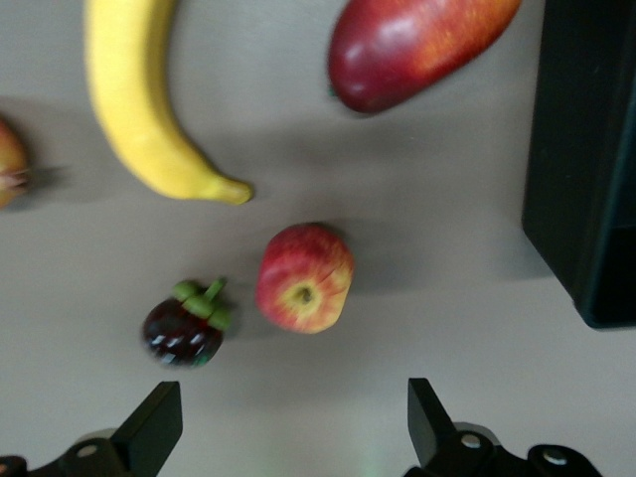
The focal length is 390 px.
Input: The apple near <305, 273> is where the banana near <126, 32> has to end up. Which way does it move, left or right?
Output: right
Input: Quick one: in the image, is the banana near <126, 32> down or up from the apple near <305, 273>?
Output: up
